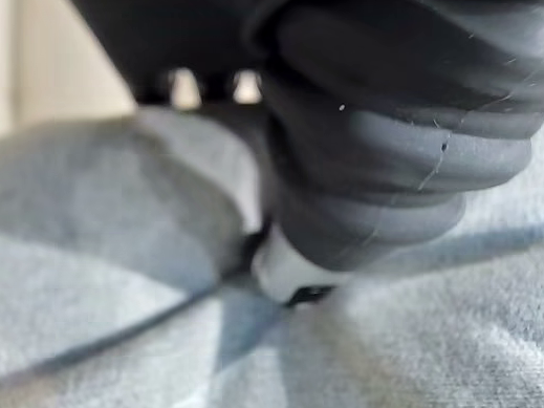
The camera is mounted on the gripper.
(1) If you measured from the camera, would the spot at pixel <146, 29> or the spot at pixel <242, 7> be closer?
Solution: Between the spot at pixel <146, 29> and the spot at pixel <242, 7>, the one more in the foreground is the spot at pixel <242, 7>.
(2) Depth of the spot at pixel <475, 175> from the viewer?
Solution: Looking through the camera, the spot at pixel <475, 175> is about 5.9 centimeters away.
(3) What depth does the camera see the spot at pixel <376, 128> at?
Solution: Relative to the camera, the spot at pixel <376, 128> sits at a depth of 5.7 centimeters.
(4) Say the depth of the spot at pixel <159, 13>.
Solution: The spot at pixel <159, 13> appears at a camera distance of 7.9 centimeters.
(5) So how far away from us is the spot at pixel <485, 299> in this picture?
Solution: The distance between the lens and the spot at pixel <485, 299> is 7.5 centimeters.
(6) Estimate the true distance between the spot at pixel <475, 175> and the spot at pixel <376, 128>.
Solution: A straight line from the spot at pixel <475, 175> to the spot at pixel <376, 128> would be 2.0 centimeters long.
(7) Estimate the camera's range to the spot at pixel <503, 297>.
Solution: As far as I can tell, the spot at pixel <503, 297> is 7.4 centimeters from the camera.
